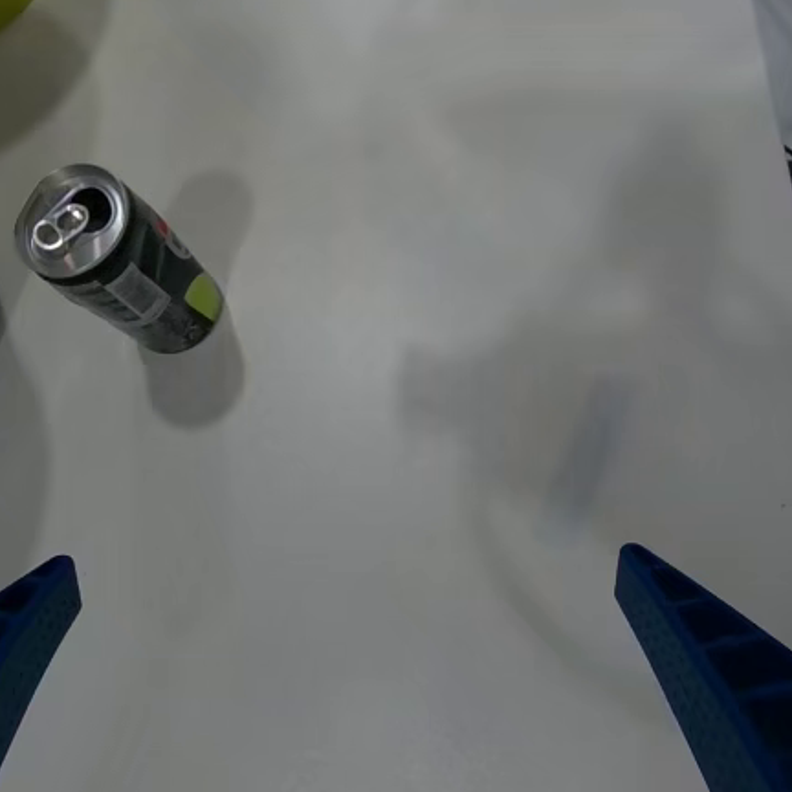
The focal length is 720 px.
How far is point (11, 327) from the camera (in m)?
0.414
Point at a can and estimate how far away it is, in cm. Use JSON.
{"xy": [90, 237], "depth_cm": 29.3}
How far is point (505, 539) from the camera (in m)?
0.323
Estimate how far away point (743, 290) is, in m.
0.334
